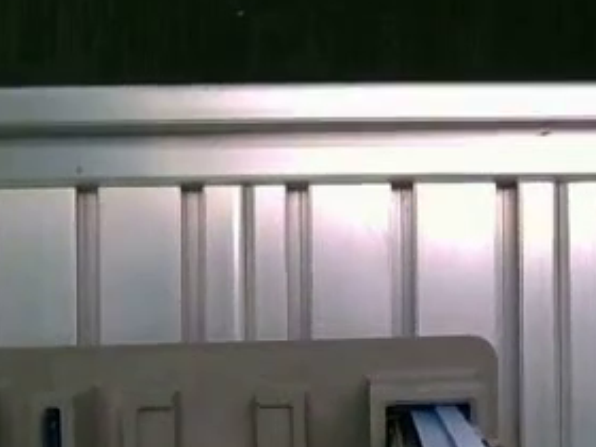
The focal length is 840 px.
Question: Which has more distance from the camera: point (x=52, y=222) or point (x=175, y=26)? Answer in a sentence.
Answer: Point (x=175, y=26) is farther.

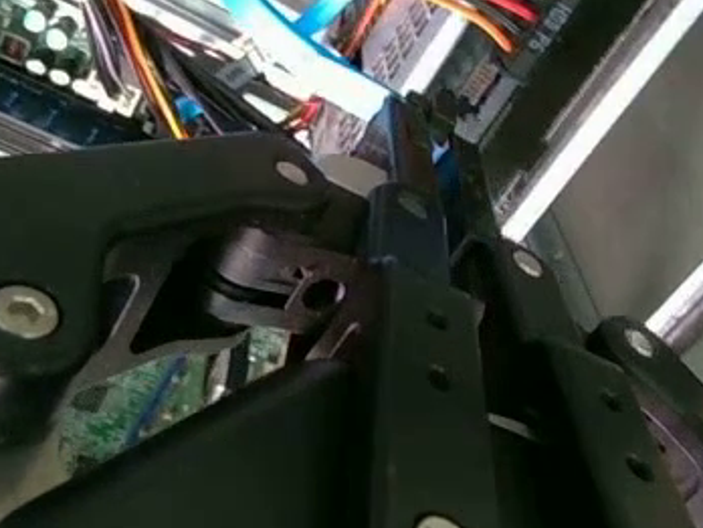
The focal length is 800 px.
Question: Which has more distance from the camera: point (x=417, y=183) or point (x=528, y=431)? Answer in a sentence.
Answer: Point (x=417, y=183) is farther.

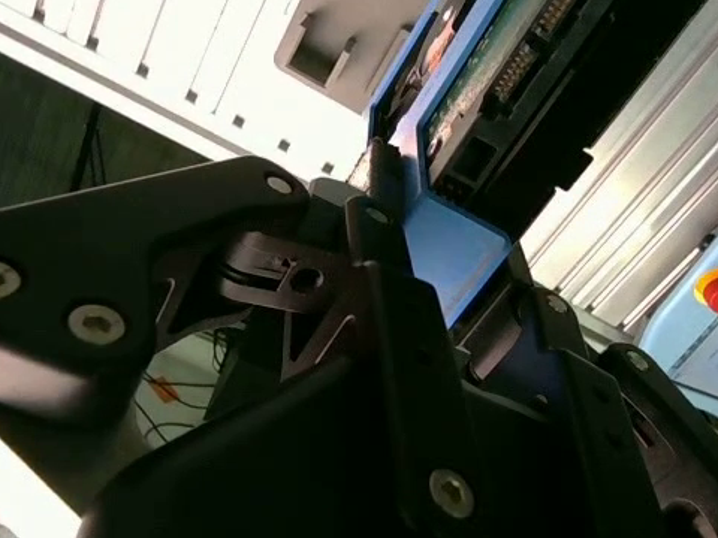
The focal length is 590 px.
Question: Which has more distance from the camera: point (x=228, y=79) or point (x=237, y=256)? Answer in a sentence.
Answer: Point (x=228, y=79) is farther.

